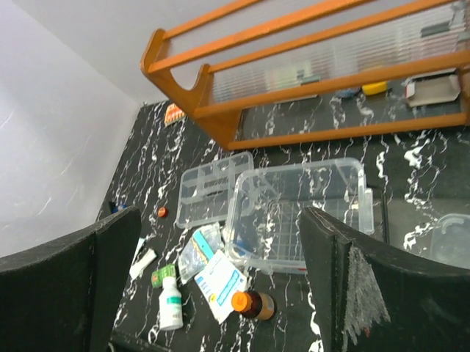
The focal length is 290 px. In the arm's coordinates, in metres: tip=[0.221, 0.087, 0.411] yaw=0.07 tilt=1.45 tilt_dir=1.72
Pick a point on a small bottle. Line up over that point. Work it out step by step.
Small bottle: at (252, 303)
Where the gripper would land: (362, 302)
Error right in the picture ≈ -0.148 m
Error up in the picture ≈ 0.001 m
Picture right, in the arm's axes = (cos(yaw), sin(yaw)) = (cos(0.07), sin(0.07)) = (0.998, 0.070)
Picture up, in the arm's axes = (-sin(yaw), cos(yaw)) = (-0.070, 0.998)
Move = error right * picture right + error up * picture up = -0.148 * (0.998, 0.070) + 0.001 * (-0.070, 0.998) = (-0.148, -0.009) m
Goal = tip + move = (0.221, 0.087) + (-0.148, -0.009) = (0.073, 0.078) m
Distance to move = sqrt((-0.148)^2 + (-0.009)^2) = 0.148 m
Lined up before moving (within 0.02 m)? 0.148 >= 0.02, so no
